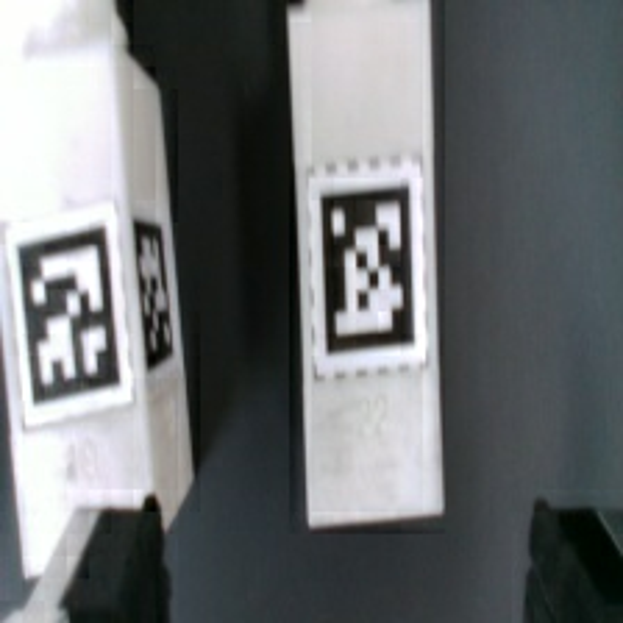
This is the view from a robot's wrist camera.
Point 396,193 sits 95 mm from the camera.
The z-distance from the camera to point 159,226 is 114 mm.
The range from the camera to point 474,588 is 131 mm.
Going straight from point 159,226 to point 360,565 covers 78 mm.
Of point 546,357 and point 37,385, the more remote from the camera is point 546,357.
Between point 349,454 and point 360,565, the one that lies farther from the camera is point 360,565.
